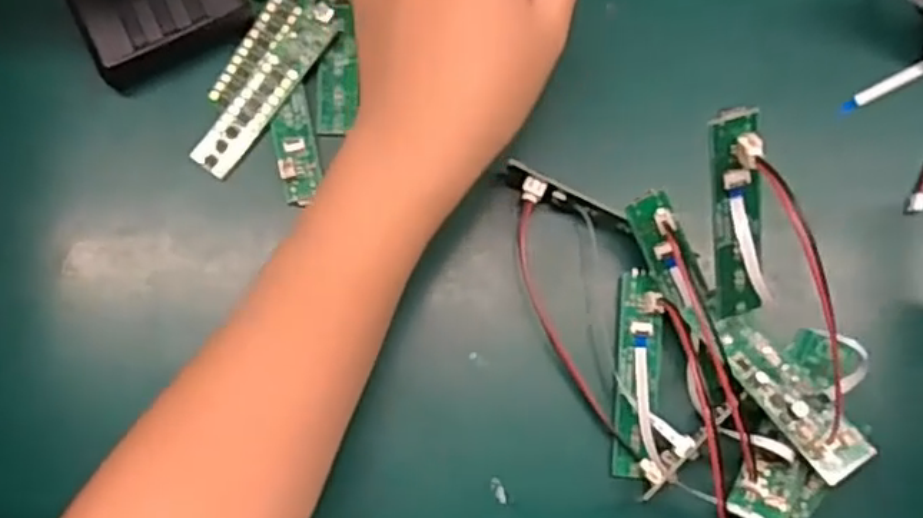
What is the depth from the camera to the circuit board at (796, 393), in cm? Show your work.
Opposite edges: (723, 320), (857, 472)
True size across the view ≈ 7.7 cm
Apparent size = √((857 - 723)² + (472 - 320)²) = 203 px
Focal length ≈ 830 px
Depth = focal length · true size / apparent size = 830 · 7.7 / 203 = 31.5 cm
